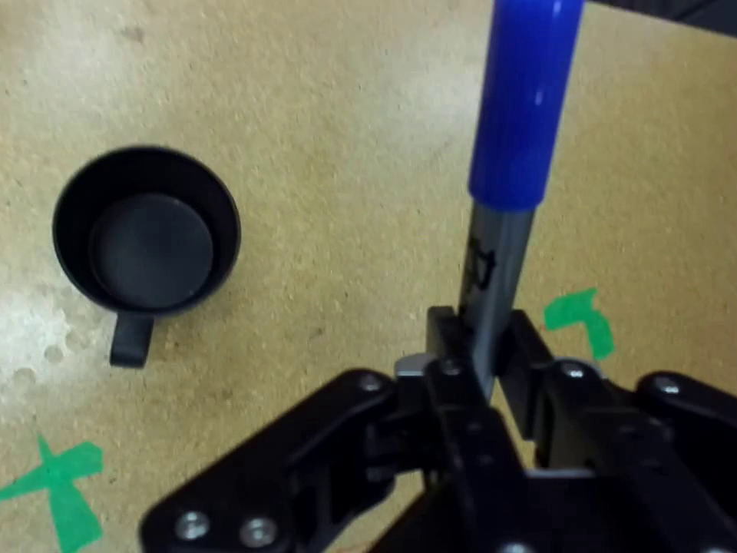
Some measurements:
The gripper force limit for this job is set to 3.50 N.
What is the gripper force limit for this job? 3.50 N
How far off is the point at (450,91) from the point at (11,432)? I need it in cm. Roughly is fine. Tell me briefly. About 37 cm, straight-line.
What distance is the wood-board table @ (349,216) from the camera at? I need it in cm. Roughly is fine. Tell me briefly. I'd estimate 41 cm.
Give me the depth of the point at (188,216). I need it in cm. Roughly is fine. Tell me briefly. 35 cm, roughly.
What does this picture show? A robot gripper holds a marker with a blue cap above a tan speckled tabletop that has a black cup and pieces of green tape on it.
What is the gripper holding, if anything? It is holding a grey marker with a blue cap.
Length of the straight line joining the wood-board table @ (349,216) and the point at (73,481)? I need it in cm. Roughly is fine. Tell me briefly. 24 cm
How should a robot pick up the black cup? Grip it gently by the handle or the rim and keep it upright.
